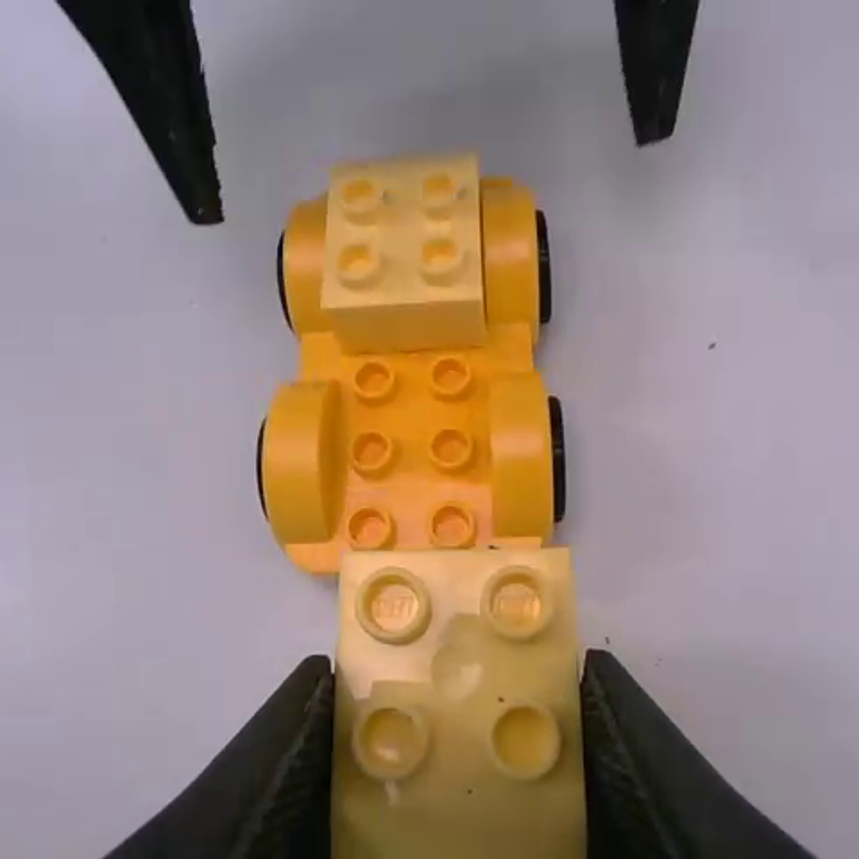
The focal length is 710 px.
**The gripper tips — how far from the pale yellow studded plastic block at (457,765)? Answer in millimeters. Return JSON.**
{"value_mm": 11}

